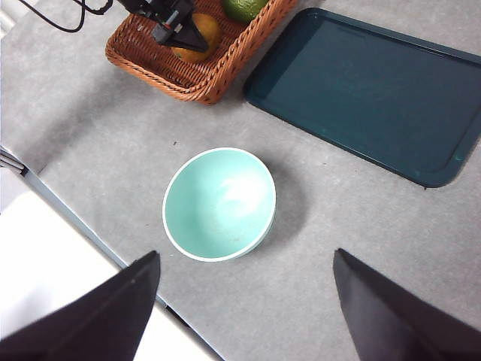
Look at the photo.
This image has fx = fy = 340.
With the gripper held still, toward which side of the image should the fruit at (207, 25) be moved to come in line with it?
Answer: right
Would a person carrying the fruit at (207, 25) over to the dark tray at (391, 97) have to move it toward the right or the left side of the photo?
Answer: right
In the image, to move the fruit at (207, 25) to the dark tray at (391, 97), is the direction down or up?
Answer: down
